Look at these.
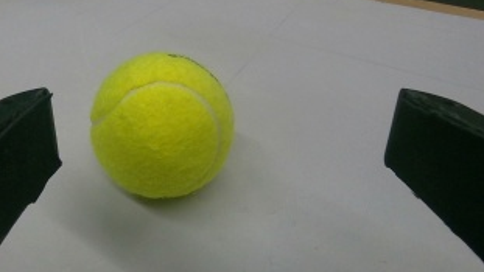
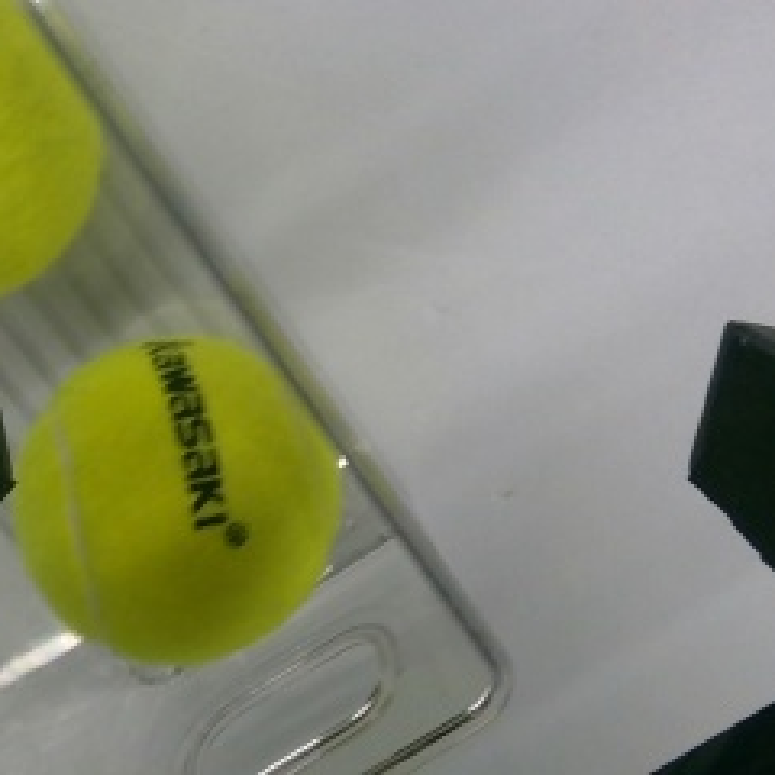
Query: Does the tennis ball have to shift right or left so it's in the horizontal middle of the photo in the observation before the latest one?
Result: Right.
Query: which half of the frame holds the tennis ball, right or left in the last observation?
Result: Left.
